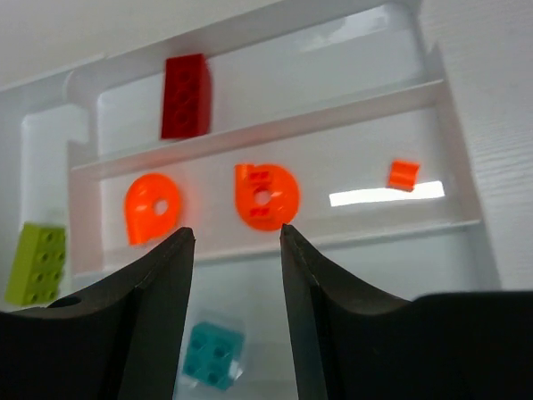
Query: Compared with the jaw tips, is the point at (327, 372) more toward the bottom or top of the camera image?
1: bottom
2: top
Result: 1
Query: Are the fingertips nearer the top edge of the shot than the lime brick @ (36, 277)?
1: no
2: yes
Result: 2
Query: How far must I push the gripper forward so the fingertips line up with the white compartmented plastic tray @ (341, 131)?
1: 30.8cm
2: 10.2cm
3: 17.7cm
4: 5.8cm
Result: 2
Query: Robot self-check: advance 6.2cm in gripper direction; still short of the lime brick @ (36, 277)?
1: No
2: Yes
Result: 1
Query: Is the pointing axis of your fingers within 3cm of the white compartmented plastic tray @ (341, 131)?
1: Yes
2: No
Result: 2
